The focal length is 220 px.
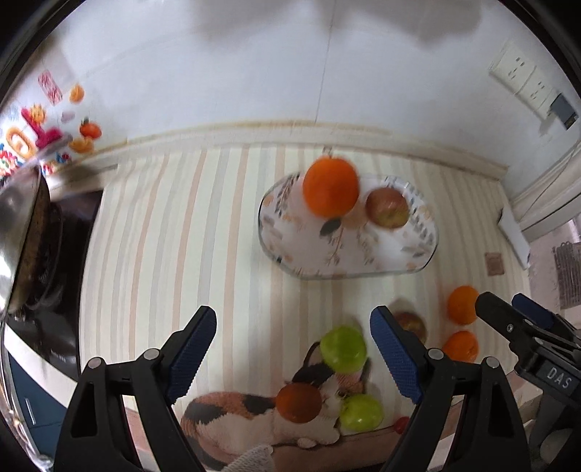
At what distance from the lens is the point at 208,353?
0.262m

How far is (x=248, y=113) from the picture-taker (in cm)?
31.7

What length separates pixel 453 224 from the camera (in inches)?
13.54

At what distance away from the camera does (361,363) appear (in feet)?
0.751

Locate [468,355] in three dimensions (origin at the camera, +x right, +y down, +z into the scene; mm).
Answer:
(264, 163, 223)

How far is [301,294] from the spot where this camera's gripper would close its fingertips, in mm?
167

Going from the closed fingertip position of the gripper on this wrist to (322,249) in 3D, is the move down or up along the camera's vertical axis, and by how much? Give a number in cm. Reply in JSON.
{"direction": "up", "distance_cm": 3.0}

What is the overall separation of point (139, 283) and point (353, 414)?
35.6 centimetres

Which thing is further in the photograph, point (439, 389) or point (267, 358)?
point (267, 358)

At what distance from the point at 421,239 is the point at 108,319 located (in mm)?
531

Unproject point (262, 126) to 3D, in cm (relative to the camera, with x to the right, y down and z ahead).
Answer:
(-5.0, -20.4, 33.9)

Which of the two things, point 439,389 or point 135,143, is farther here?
point 135,143

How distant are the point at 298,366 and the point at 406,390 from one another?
0.748 ft

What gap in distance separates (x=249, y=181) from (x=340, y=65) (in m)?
0.233

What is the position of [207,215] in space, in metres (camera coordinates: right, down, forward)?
(-0.131, -0.048, 0.327)

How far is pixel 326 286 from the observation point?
0.983 ft

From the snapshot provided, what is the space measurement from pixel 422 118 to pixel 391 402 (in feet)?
1.549

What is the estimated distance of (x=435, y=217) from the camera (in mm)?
346

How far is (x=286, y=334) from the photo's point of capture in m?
0.277

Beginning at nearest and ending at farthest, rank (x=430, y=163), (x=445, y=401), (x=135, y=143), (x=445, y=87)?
(x=445, y=401), (x=445, y=87), (x=135, y=143), (x=430, y=163)

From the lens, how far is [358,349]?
0.229 m

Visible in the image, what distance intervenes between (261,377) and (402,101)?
1.529 ft

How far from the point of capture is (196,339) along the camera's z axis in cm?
8.6

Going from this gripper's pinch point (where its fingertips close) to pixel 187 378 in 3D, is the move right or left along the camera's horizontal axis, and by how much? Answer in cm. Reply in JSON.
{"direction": "left", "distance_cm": 4.2}

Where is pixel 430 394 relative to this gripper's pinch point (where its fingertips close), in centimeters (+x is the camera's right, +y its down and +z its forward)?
(4.5, 1.3, -8.1)

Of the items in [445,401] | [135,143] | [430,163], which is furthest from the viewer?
[430,163]

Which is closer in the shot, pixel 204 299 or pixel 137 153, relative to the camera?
pixel 204 299
